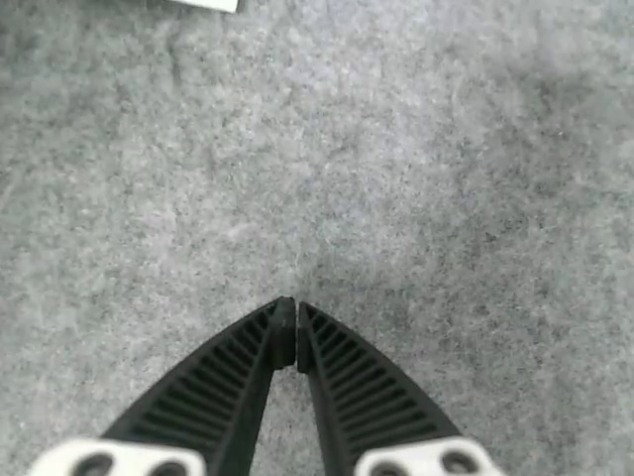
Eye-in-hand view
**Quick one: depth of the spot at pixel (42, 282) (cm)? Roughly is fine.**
The camera is 14 centimetres from the spot at pixel (42, 282).

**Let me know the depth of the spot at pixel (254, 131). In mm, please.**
Its depth is about 140 millimetres.

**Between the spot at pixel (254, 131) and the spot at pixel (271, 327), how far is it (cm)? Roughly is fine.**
Around 6 centimetres.

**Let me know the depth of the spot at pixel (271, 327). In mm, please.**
114 millimetres from the camera.

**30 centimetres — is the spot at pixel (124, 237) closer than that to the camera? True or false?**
true

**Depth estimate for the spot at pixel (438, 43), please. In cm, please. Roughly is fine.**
It's about 14 centimetres away.

